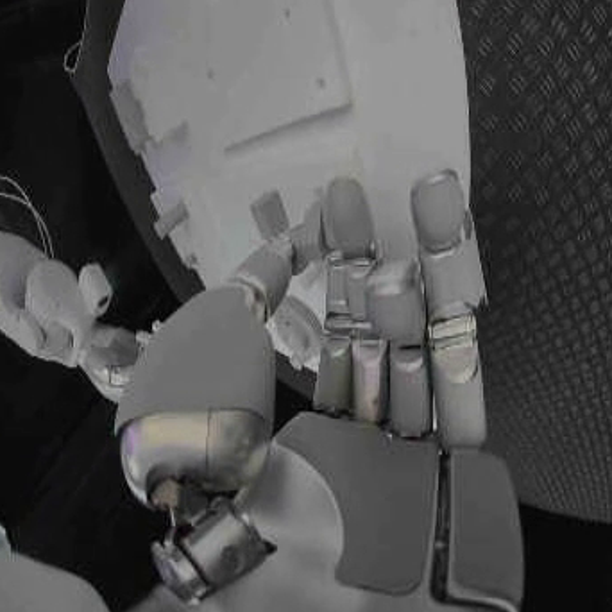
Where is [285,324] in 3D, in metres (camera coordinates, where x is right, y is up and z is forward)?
(-0.020, -0.015, 0.231)

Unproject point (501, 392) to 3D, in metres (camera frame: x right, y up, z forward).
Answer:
(0.146, -0.056, 0.141)

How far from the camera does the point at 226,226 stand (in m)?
0.213

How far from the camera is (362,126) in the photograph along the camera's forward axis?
0.098m

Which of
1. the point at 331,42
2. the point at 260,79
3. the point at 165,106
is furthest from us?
the point at 165,106

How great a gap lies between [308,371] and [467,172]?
0.288 meters

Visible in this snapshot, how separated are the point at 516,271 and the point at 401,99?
8.9 cm

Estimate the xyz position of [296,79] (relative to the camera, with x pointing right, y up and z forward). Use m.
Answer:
(-0.005, 0.086, 0.093)

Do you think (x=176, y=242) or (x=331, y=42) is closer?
(x=331, y=42)

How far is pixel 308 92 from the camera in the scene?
0.307 ft

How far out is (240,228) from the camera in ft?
0.658

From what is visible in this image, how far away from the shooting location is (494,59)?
0.174ft

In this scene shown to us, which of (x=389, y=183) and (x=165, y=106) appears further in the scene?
(x=165, y=106)

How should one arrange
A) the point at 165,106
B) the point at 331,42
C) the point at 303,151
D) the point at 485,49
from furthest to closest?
1. the point at 165,106
2. the point at 303,151
3. the point at 331,42
4. the point at 485,49

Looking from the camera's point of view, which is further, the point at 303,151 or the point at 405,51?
the point at 303,151

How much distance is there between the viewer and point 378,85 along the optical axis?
0.271 ft

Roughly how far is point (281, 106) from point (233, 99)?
40 millimetres

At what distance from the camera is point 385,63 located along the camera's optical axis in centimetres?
7.6

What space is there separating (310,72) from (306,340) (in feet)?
0.591

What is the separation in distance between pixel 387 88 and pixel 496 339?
131mm

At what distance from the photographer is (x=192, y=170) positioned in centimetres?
19.8

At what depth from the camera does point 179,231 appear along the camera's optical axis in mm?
277

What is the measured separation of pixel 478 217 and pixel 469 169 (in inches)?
0.85
